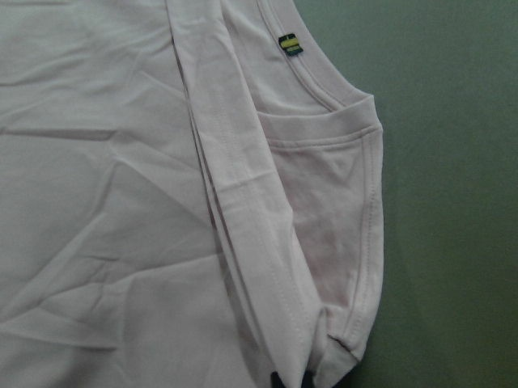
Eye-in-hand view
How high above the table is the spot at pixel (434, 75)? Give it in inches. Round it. About 0 inches.
